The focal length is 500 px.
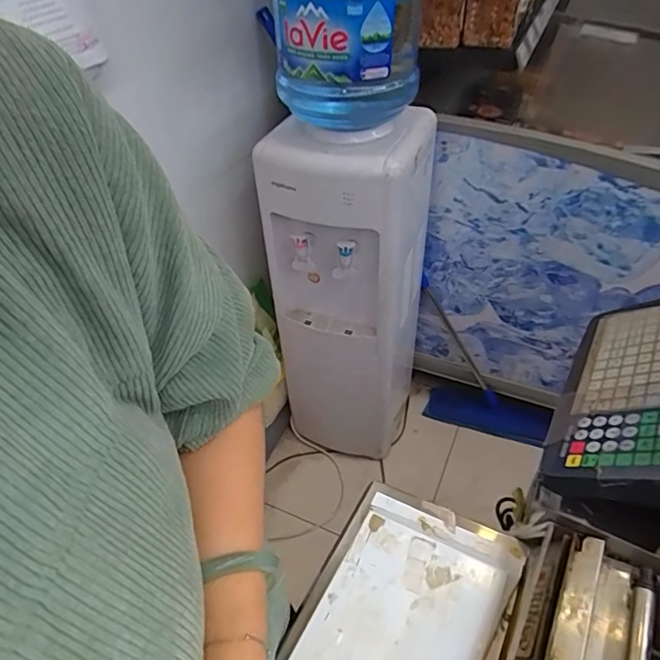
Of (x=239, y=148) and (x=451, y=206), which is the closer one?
(x=451, y=206)

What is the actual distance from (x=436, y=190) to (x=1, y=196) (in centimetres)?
116.4

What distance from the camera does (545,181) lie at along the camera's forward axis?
42.35 inches

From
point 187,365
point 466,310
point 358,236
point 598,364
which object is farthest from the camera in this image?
point 466,310

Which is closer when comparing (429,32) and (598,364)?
(598,364)

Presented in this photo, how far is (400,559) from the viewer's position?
42.2 cm

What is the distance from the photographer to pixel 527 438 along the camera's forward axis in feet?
4.812

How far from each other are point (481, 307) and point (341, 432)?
532 mm

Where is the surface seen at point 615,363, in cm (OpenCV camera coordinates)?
(33.1, 3.9, 57.8)

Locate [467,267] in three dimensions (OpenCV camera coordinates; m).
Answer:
(0.361, -0.165, 1.309)

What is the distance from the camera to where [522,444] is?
1.468 metres

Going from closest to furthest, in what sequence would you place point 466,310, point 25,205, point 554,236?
point 25,205 → point 554,236 → point 466,310

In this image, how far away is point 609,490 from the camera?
46.6 cm

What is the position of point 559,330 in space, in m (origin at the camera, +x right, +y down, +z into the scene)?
(0.585, 0.001, 1.271)

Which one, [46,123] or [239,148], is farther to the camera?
[239,148]

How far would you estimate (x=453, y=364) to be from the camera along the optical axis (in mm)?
1553

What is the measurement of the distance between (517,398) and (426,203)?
662 millimetres

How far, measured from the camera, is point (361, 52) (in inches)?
34.89

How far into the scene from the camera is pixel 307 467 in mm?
1494

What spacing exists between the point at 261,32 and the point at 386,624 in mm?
1341

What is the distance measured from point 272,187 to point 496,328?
743 mm

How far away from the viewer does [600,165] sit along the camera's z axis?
1.007m

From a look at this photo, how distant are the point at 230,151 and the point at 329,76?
28.38 inches
